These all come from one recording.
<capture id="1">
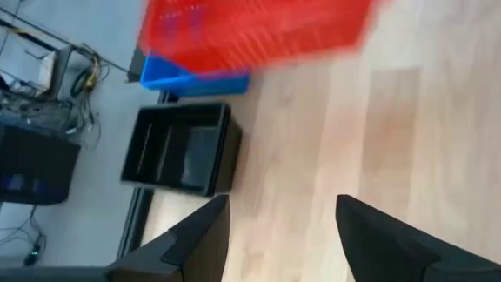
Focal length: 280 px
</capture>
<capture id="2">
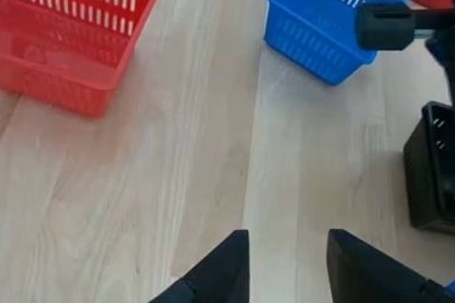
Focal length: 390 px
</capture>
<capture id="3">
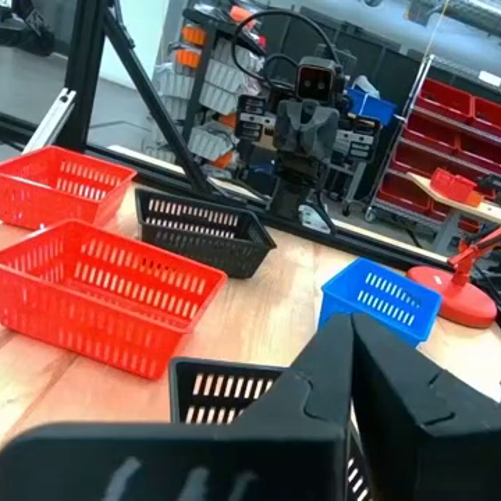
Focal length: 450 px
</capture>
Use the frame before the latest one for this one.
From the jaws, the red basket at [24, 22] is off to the left as seen in the photo.
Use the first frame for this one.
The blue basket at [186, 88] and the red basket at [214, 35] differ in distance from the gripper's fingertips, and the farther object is the blue basket.
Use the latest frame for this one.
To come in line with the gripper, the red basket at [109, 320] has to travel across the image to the right.
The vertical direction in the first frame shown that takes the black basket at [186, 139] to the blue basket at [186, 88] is up.
